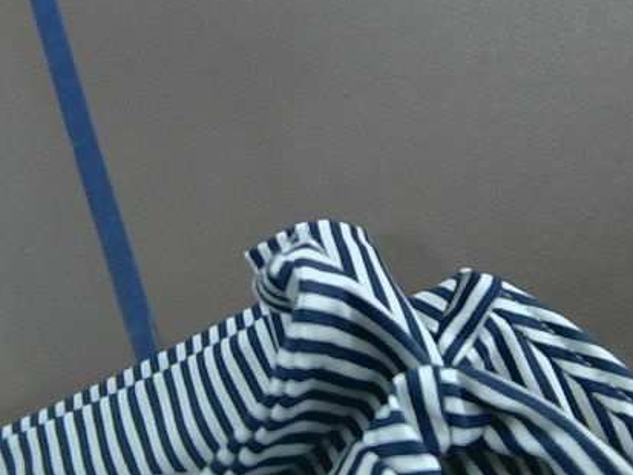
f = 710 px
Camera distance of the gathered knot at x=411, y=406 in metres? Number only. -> 0.161
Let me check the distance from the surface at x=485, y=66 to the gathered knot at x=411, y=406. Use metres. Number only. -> 0.110
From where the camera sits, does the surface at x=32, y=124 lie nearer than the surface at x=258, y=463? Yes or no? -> No
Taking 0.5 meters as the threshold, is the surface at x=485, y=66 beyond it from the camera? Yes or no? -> No
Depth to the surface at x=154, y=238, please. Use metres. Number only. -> 0.236
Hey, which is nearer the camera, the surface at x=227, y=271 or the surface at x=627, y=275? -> surface at x=627, y=275
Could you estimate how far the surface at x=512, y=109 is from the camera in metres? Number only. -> 0.212
